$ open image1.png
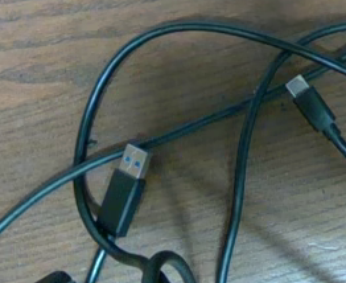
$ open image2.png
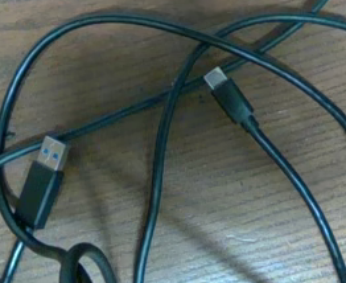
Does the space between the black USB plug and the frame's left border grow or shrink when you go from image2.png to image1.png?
grow
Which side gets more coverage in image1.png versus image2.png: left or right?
left
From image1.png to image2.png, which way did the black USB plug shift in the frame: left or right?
left
